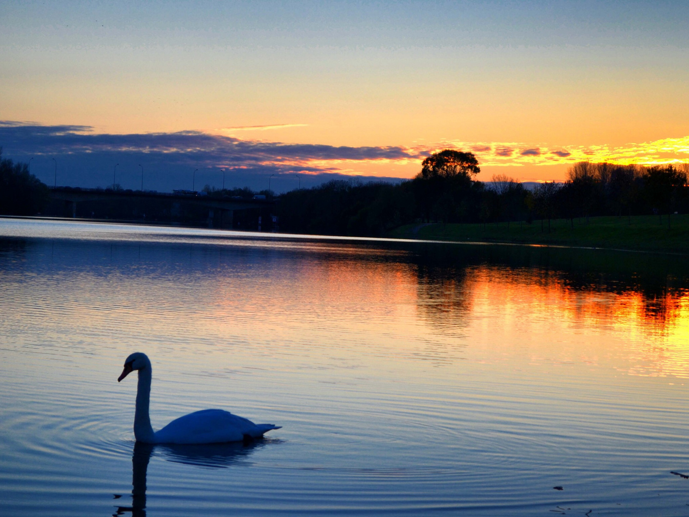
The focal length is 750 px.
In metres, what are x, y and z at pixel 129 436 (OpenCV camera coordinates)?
(-2.32, 1.93, 8.10)

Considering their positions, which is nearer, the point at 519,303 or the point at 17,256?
the point at 519,303

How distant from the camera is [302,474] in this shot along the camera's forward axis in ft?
23.5

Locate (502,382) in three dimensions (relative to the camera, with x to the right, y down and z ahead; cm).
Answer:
(247, 194, 1160)

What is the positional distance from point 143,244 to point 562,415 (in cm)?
4729

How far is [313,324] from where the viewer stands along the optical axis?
17.0 metres

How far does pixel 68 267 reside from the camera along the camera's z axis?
96.0 feet

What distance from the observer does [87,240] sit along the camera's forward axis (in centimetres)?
5420

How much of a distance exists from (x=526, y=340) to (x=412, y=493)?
992 centimetres

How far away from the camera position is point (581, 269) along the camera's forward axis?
41851 mm

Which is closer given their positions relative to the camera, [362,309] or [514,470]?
[514,470]

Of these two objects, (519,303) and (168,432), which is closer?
(168,432)

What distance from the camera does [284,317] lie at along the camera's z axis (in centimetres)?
1797

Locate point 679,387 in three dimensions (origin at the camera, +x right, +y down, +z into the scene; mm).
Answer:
(5294, 2038, 11676)

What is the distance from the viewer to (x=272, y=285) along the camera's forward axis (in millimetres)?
26098

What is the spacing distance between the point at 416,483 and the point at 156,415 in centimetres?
354

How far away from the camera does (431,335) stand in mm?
16217

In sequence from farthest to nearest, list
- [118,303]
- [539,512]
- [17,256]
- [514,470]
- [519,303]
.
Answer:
[17,256]
[519,303]
[118,303]
[514,470]
[539,512]

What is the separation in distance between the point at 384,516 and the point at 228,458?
210 centimetres

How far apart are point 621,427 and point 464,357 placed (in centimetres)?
462

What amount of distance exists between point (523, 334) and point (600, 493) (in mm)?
10109

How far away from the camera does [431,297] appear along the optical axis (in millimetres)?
24123

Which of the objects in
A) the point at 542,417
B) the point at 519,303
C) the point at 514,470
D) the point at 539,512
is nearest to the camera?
the point at 539,512
